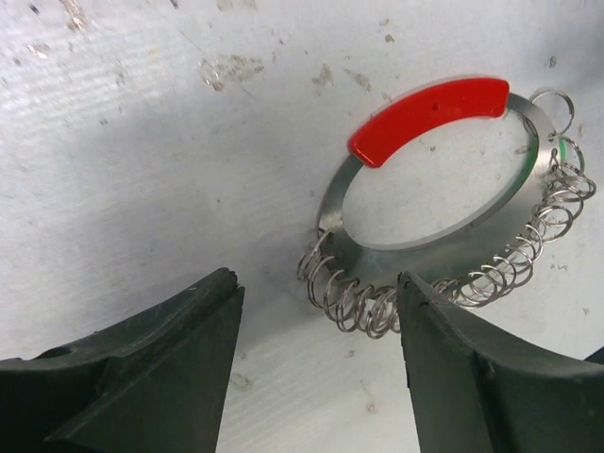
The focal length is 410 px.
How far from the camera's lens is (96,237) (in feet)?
0.467

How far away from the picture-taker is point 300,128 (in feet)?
0.517

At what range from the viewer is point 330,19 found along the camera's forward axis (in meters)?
0.152

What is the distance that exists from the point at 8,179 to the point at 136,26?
6.1 cm

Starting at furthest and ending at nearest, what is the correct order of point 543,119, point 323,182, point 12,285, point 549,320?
point 549,320 → point 543,119 → point 323,182 → point 12,285

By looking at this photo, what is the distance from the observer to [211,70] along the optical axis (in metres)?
0.143

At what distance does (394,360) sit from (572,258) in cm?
12.8

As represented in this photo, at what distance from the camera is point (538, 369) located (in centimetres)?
5.8

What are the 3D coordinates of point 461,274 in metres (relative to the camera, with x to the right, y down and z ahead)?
(0.081, 0.024, 0.201)

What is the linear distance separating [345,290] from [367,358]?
39 millimetres

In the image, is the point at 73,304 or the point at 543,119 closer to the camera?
the point at 73,304

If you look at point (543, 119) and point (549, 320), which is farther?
point (549, 320)

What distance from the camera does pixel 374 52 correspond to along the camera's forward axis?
0.161 metres

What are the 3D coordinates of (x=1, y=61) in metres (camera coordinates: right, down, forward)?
(-0.086, -0.047, 0.123)

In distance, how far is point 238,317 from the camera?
0.476ft

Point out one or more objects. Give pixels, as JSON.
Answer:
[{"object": "keyring", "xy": [405, 247]}]

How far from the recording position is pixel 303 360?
0.181 metres

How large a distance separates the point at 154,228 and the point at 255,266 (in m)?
0.040
